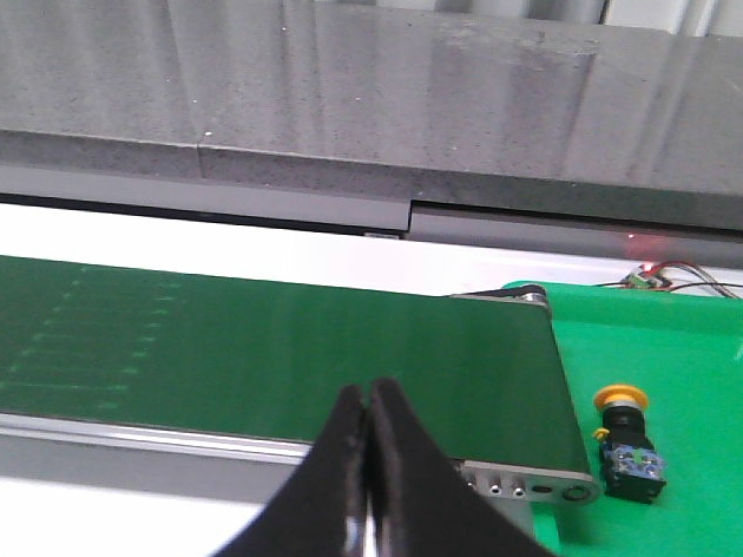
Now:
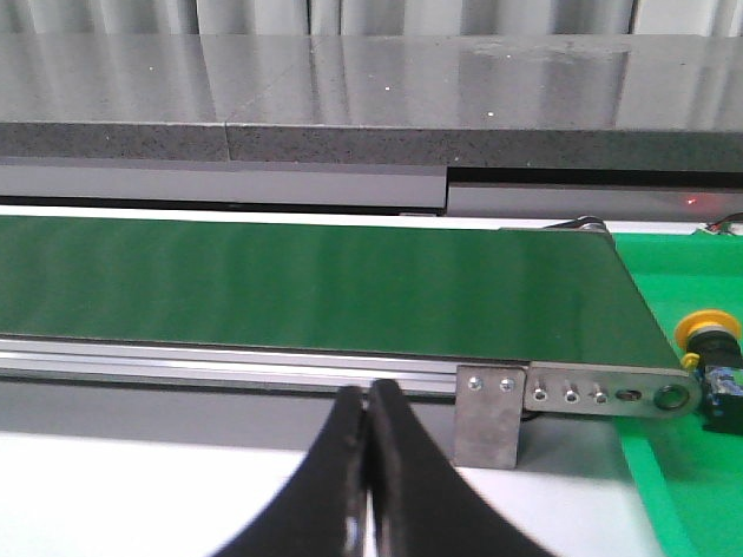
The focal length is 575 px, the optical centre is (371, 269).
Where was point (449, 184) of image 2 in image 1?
[413, 211]
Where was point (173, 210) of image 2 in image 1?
[145, 218]
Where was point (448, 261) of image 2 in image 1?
[404, 335]
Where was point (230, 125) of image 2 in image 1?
[202, 147]
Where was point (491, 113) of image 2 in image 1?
[454, 146]
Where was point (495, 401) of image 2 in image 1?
hidden
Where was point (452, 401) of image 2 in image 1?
hidden
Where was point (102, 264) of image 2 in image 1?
[86, 326]
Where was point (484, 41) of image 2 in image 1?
[457, 25]
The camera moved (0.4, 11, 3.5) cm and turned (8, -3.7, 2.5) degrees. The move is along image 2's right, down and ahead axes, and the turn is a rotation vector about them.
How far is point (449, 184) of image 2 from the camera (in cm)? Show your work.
Match in image 1: (413, 211)
Lens distortion: small
Corrected for the turn = (413, 211) rotated by (-8, 3.7, -2.5) degrees = (450, 289)
Parallax in y = 289 - 184 = 105 px
Pixels from centre = 289 - 269 = 20 px
Depth = (focal length * move down - pixels from centre * move ahead) / parallax = (575 * 11 - 20 * 3.5) / 105 = (6325 - 70) / 105 = 6255 / 105 = 59.6 cm
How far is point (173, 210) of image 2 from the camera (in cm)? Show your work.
Match in image 1: (145, 218)
Lens distortion: small
Corrected for the turn = (145, 218) rotated by (-8, 3.7, -2.5) degrees = (187, 308)
Parallax in y = 308 - 210 = 98 px
Pixels from centre = 308 - 269 = 39 px
Depth = (focal length * move down - pixels from centre * move ahead) / parallax = (575 * 11 - 39 * 3.5) / 98 = (6325 - 136.5) / 98 = 6188.5 / 98 = 63.1 cm
